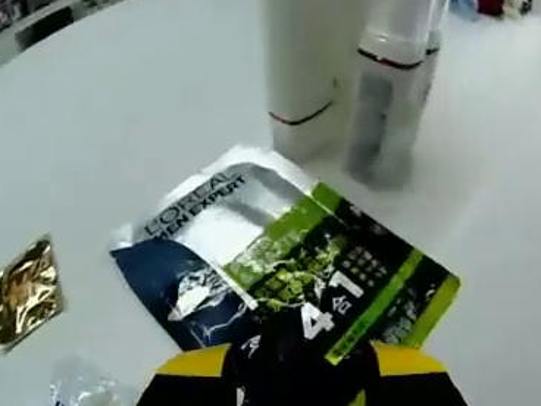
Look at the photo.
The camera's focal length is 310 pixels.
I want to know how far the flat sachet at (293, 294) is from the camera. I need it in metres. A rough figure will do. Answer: approximately 0.14 metres
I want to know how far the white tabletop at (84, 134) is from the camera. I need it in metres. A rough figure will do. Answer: approximately 0.25 metres
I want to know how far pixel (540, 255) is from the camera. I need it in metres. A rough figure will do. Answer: approximately 0.14 metres
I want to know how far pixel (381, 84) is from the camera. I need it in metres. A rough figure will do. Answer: approximately 0.13 metres
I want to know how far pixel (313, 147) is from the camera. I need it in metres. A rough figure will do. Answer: approximately 0.19 metres
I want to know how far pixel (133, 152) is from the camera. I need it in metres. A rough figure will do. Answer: approximately 0.22 metres
